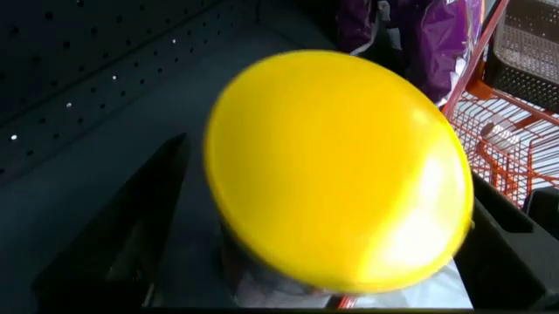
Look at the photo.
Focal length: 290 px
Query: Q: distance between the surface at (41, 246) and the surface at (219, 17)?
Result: Close to 29.1 cm.
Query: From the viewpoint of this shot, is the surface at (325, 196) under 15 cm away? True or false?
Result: true
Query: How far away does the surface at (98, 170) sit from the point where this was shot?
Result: I'd say 26.7 cm.
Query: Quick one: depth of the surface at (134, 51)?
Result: Its depth is about 27.5 cm.
